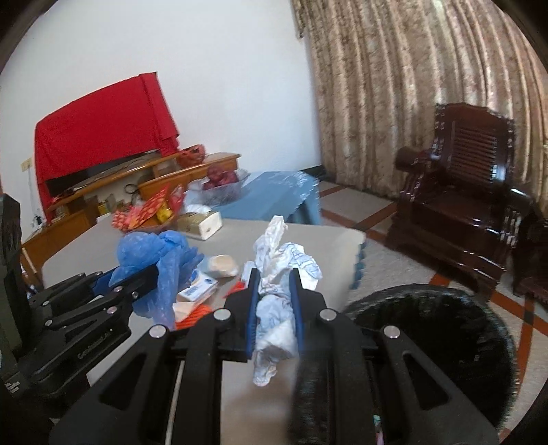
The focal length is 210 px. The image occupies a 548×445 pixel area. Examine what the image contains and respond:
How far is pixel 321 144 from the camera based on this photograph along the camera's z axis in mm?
2484

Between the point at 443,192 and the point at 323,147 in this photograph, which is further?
the point at 323,147

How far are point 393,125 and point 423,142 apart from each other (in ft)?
1.08

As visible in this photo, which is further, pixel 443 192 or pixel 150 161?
pixel 150 161

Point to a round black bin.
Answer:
(442, 329)

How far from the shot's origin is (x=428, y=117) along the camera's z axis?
1.22 metres

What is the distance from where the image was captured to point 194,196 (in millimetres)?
724

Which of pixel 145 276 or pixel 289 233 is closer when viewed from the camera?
pixel 145 276

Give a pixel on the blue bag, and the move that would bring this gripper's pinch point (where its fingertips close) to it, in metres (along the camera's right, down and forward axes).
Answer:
(154, 260), offset (-0.092, -0.009, 0.010)

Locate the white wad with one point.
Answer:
[277, 301]

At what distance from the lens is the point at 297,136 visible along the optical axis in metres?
2.33

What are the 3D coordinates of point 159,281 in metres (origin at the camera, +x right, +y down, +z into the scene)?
(-0.082, 0.041, 0.131)

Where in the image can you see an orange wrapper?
(195, 317)

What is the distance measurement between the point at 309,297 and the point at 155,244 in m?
0.12

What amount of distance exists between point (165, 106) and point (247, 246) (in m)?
1.34

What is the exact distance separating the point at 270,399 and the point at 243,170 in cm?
84.3

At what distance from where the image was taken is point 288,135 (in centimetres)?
226.5

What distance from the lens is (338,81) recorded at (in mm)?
1760

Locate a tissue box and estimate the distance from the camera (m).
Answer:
[202, 224], 0.559 m

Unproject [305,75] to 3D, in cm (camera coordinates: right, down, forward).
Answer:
(38.0, -182.7, 207.8)

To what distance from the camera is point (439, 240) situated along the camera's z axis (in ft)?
2.77

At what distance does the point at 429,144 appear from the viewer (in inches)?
51.87
